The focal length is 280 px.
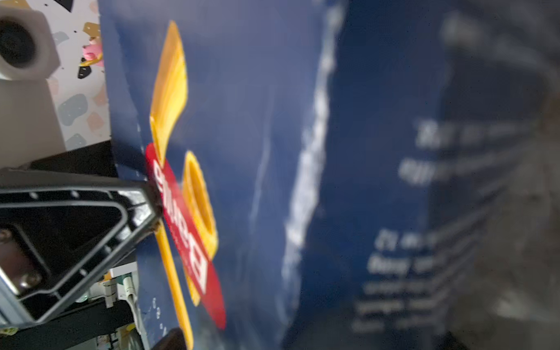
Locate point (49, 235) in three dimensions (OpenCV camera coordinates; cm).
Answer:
(-9.8, 2.5, 12.9)

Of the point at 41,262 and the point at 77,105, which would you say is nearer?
the point at 41,262

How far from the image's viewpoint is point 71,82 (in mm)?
529

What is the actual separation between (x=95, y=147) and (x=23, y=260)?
73 millimetres

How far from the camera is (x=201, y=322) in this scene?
0.101 metres

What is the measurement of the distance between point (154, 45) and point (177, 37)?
2.2 cm

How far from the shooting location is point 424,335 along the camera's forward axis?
0.217ft

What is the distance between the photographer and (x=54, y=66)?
0.560 feet

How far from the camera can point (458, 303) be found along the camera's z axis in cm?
8.0

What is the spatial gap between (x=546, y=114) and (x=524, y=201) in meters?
0.020

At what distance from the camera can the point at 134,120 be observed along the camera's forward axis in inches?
5.18

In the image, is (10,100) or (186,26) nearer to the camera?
(186,26)

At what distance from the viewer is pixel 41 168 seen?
0.493 ft

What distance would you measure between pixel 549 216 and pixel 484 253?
0.018 m

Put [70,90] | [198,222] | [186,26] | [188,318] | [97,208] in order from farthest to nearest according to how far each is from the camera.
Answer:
1. [70,90]
2. [97,208]
3. [188,318]
4. [198,222]
5. [186,26]

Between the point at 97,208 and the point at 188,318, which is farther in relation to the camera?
the point at 97,208

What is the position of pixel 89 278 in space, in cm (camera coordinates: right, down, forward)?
(-8.0, 4.2, 12.5)

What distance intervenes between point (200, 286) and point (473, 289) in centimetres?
8.6

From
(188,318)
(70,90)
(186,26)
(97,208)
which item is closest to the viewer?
(186,26)

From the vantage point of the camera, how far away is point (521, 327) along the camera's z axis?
6.7cm

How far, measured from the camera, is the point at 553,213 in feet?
0.197

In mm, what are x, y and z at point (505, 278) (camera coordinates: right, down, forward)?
(62, 27, 69)

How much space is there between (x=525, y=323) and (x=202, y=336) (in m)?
0.102
